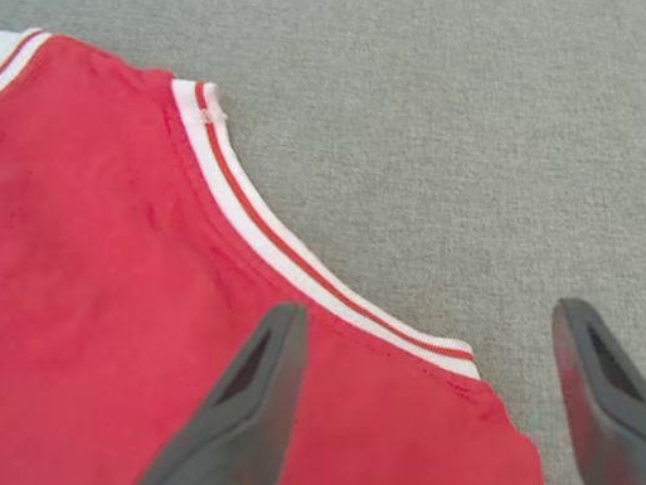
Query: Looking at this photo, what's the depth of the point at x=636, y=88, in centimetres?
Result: 28.6 cm
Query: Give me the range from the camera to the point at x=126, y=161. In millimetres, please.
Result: 260 mm
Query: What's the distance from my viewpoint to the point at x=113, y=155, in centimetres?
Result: 26.2 cm
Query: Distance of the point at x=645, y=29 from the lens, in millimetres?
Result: 310 mm
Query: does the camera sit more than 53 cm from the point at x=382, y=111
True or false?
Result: false
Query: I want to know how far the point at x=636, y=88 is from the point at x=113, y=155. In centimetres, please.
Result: 24.0 cm
